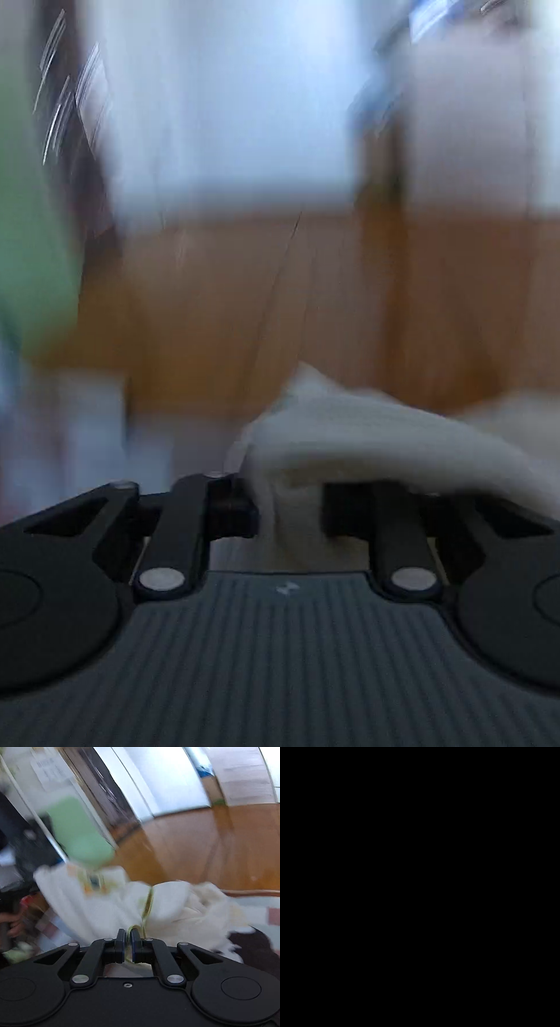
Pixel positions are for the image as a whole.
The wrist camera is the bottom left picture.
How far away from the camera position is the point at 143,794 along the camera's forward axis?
1.538 metres

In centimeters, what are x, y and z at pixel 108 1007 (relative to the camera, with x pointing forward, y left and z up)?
(4.0, 0.9, -3.9)

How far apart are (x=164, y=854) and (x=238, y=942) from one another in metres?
0.613

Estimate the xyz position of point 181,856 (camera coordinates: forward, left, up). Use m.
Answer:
(0.718, -0.194, 0.145)

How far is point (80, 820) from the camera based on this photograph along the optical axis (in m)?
1.063

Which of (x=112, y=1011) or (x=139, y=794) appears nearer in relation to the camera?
(x=112, y=1011)

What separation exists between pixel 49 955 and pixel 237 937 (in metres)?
0.340

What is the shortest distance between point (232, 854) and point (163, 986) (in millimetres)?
640

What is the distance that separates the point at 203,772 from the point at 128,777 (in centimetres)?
83.4

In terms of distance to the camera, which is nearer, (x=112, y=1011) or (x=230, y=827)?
(x=112, y=1011)

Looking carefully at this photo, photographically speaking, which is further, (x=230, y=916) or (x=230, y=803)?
(x=230, y=803)

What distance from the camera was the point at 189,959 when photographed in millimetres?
72

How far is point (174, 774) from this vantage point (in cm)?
116.4

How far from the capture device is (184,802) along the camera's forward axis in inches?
52.10

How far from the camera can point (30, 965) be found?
5.4 centimetres

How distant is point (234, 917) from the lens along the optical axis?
12.84 inches

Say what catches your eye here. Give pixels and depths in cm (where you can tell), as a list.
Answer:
- dark garment [256,949]: 23.6 cm
- patchwork cover [278,917]
- white garment [173,906]
- light green panel [77,833]: 105.7 cm

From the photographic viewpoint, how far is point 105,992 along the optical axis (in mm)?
48
